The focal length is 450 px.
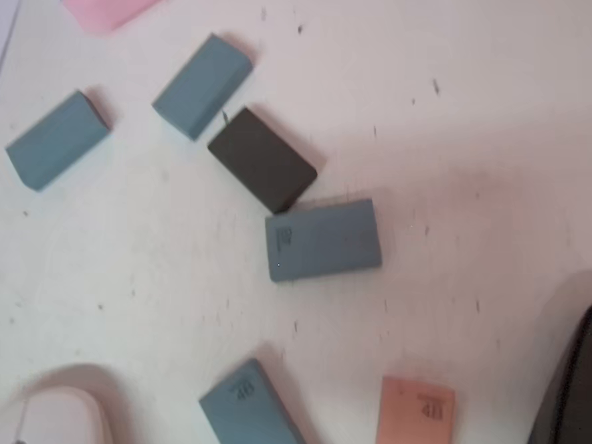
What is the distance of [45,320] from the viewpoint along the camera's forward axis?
217 millimetres

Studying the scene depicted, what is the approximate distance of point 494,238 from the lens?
0.605 ft

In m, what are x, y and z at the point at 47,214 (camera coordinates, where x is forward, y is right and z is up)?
(0.234, -0.123, 0.003)

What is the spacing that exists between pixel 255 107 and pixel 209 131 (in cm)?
2.6

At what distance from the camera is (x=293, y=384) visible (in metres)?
0.185

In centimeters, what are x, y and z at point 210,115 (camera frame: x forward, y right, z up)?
(22.7, -4.1, 4.9)

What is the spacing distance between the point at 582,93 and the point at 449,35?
6.7 cm

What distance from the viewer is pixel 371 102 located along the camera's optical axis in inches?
8.46

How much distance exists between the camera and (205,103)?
226mm

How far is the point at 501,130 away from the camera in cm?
19.8

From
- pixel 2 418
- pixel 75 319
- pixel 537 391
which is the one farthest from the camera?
pixel 75 319

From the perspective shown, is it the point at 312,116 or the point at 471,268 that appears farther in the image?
the point at 312,116

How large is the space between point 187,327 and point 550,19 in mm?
217

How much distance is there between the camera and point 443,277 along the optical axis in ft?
0.605

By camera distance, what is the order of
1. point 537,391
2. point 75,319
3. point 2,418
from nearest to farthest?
point 537,391 < point 2,418 < point 75,319

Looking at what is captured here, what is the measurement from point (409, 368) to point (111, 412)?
12.7cm

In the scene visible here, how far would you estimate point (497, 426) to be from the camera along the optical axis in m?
0.164

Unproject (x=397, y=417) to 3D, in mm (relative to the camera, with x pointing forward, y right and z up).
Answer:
(168, 39, -69)

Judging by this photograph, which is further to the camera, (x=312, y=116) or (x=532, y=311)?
(x=312, y=116)

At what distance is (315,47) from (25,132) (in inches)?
6.11

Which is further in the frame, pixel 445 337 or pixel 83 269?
pixel 83 269

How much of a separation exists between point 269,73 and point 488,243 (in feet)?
0.432

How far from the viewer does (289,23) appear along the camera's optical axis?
23.8 centimetres
